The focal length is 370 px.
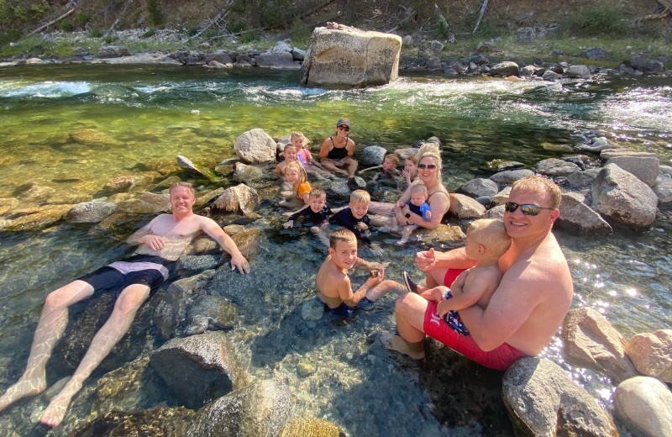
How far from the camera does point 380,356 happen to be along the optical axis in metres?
3.37

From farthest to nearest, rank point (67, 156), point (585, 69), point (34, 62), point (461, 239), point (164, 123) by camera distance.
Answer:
1. point (34, 62)
2. point (585, 69)
3. point (164, 123)
4. point (67, 156)
5. point (461, 239)

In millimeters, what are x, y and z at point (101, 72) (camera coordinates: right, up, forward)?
(-12915, 8017, 20266)

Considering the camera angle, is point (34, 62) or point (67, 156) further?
point (34, 62)

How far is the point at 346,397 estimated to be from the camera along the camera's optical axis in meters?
3.02

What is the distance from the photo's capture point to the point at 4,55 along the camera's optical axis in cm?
2772

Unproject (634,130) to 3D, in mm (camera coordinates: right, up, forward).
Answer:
(8226, 2418, 10148)

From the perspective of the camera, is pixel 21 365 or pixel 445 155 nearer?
pixel 21 365

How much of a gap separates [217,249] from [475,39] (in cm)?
2593

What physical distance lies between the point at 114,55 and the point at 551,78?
2850cm

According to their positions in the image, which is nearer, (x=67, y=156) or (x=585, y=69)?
(x=67, y=156)

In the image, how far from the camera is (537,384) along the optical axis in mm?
2656

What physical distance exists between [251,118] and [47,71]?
674 inches

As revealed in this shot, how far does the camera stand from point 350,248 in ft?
11.8

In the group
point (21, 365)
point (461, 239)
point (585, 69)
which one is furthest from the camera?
point (585, 69)

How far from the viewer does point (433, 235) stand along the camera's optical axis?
5.38 m

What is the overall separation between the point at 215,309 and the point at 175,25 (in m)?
39.6

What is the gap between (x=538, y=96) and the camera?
14.7m

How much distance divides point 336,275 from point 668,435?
8.83 feet

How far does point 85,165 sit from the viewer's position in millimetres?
7551

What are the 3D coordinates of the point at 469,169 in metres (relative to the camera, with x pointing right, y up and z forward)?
(2.81, 1.04, 7.79)

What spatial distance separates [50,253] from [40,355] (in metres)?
1.94

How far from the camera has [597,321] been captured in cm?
343
